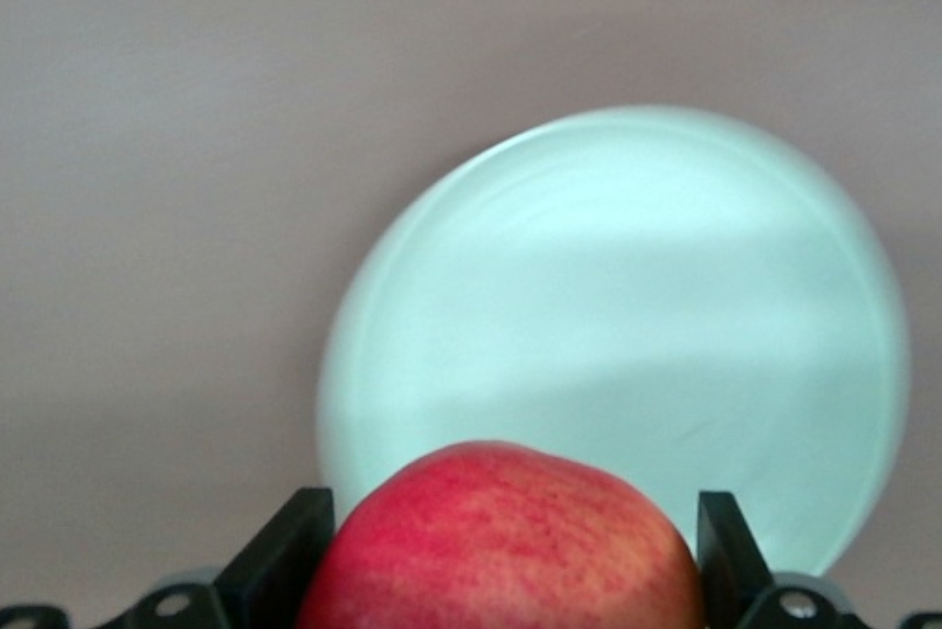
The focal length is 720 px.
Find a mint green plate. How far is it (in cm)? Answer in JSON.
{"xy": [640, 292], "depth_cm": 30.0}
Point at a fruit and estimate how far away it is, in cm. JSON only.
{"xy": [502, 568], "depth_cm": 11.4}
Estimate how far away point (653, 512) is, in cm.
13.5
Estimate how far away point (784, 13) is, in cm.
30.1
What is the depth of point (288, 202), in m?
0.280
